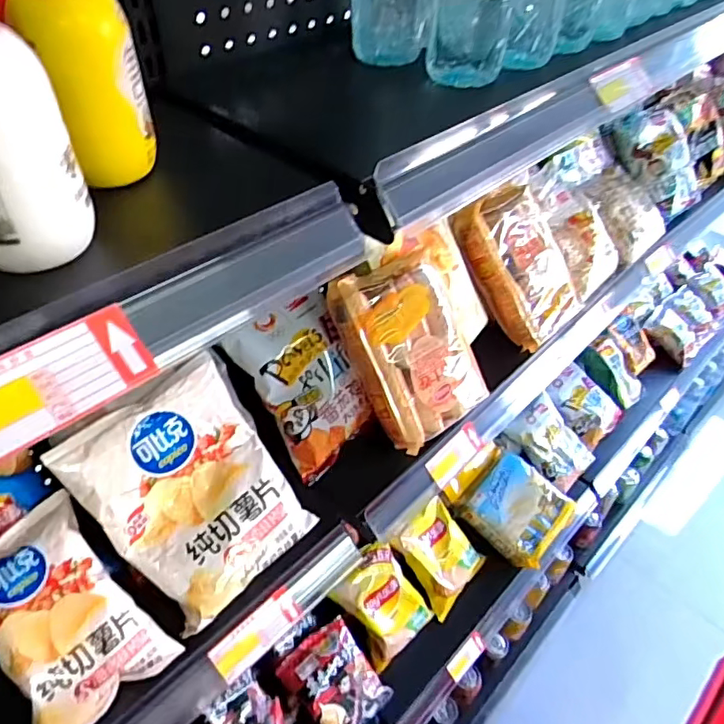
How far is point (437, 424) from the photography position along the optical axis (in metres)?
0.681

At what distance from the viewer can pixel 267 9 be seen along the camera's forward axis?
0.514 meters

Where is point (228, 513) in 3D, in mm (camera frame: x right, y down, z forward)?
(-133, 150, 564)

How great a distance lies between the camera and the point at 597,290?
0.947 metres

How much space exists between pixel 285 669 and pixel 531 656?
87.1 cm

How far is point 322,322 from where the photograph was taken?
677 mm

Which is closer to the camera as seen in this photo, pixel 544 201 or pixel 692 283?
pixel 544 201

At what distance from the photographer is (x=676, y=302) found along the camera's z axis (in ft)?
6.099

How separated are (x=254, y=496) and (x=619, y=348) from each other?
131.4 centimetres

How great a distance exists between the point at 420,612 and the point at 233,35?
98.3cm

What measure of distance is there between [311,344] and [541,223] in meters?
0.423

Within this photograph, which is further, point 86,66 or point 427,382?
point 427,382

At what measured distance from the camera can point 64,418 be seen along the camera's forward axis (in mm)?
243

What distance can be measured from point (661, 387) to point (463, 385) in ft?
3.921

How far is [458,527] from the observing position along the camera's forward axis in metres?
1.156

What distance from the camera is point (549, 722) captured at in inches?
58.94

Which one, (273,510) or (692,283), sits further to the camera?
(692,283)

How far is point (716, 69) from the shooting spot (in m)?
1.340

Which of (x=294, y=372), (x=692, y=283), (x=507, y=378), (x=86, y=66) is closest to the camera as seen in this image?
(x=86, y=66)

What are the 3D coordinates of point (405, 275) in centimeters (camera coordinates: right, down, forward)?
(4.9, -9.9, 65.2)

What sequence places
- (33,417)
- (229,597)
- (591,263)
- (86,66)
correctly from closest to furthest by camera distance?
1. (33,417)
2. (86,66)
3. (229,597)
4. (591,263)

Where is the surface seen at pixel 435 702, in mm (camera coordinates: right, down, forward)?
(146, 679, 1135)

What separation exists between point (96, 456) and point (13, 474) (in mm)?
87
